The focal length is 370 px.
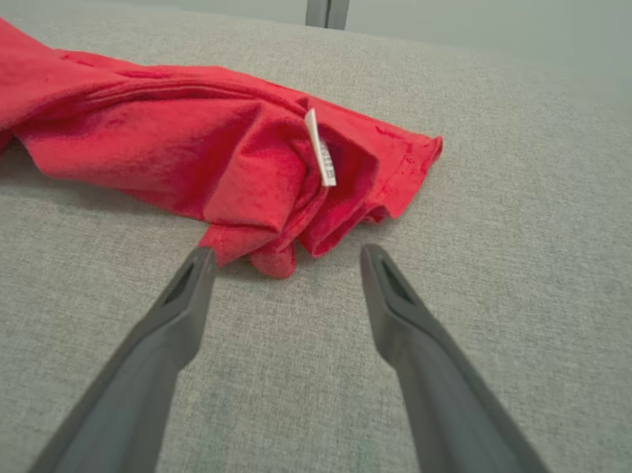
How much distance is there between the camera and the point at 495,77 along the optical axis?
333 mm

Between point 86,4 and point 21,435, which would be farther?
point 86,4

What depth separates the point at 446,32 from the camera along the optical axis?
2.086ft

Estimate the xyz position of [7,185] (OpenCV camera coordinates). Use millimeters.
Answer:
(-167, -28, 178)

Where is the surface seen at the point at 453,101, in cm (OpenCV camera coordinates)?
(10.4, -10.3, 28.7)

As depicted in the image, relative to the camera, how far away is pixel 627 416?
0.15 metres

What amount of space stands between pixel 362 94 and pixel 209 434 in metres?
0.24

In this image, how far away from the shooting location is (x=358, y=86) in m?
0.28

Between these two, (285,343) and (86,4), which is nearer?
(285,343)

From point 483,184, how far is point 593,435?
13.1 cm

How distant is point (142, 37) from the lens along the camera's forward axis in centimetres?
30.7

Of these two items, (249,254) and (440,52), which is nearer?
(249,254)

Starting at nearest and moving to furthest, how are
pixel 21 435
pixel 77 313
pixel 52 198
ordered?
1. pixel 21 435
2. pixel 77 313
3. pixel 52 198

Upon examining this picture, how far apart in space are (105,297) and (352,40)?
0.32 metres

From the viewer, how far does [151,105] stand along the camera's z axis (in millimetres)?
145

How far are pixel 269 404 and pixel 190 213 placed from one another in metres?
0.10

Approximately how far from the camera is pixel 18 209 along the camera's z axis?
171mm

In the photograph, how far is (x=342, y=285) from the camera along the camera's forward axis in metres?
0.17

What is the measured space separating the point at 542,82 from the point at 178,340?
382mm

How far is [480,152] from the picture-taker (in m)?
0.24

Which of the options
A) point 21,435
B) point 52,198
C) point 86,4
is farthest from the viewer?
point 86,4

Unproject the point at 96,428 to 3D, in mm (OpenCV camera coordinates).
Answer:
(-35, 31, 55)

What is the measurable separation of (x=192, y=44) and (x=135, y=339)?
0.31m
